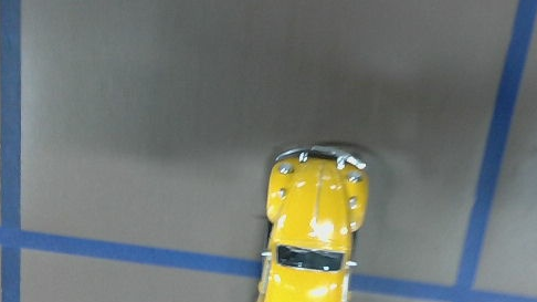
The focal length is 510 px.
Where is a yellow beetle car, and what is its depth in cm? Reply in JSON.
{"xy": [317, 187], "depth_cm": 22.6}
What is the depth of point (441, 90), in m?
0.25
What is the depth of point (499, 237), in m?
0.27
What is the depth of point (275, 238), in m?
0.23
